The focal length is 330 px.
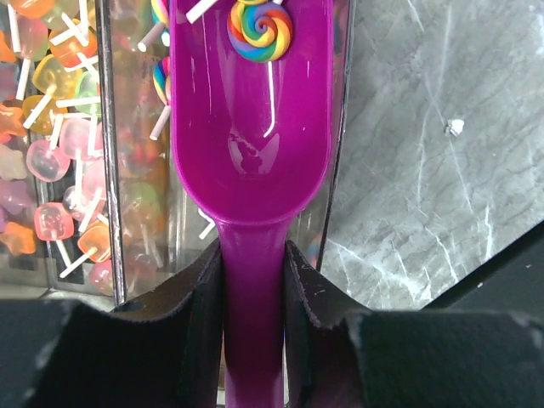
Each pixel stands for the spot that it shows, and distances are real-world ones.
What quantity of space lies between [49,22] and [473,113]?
0.206m

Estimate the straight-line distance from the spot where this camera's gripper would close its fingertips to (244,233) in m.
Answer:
0.034

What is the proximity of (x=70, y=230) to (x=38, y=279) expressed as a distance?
0.175ft

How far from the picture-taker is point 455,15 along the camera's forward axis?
6.01 inches

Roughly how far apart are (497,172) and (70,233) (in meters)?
0.239

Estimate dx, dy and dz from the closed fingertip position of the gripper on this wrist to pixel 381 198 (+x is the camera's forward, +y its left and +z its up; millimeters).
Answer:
(32, -66, 22)

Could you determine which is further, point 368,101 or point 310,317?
point 368,101

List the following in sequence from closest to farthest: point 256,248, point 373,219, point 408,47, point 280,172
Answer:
1. point 256,248
2. point 280,172
3. point 408,47
4. point 373,219

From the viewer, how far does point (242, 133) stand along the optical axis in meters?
0.148

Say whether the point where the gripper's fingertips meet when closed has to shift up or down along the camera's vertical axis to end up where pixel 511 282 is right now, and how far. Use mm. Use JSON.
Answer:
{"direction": "down", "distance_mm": 26}

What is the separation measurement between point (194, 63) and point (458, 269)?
0.584ft

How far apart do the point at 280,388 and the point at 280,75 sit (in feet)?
0.420

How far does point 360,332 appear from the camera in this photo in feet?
0.107

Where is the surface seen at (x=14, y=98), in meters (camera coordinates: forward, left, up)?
(0.167, 0.130, 0.055)

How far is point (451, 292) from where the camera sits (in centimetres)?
19.6

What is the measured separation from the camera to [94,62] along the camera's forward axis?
156 millimetres

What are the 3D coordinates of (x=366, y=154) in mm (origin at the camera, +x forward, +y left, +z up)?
(175, -50, 27)

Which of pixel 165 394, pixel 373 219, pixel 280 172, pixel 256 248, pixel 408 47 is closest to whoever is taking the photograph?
pixel 165 394

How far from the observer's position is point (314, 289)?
0.291 feet

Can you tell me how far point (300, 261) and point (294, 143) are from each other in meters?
0.053

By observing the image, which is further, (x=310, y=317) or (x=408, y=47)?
(x=408, y=47)

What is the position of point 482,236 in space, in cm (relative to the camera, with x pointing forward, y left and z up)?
(18.4, -11.8, -1.7)

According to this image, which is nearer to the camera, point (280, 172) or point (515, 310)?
point (280, 172)

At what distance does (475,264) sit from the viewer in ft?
0.620

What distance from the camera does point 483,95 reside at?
162 mm

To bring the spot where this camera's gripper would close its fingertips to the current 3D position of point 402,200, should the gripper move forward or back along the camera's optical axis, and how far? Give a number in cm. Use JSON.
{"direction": "forward", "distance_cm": 3.2}

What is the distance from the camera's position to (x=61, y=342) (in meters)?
0.033
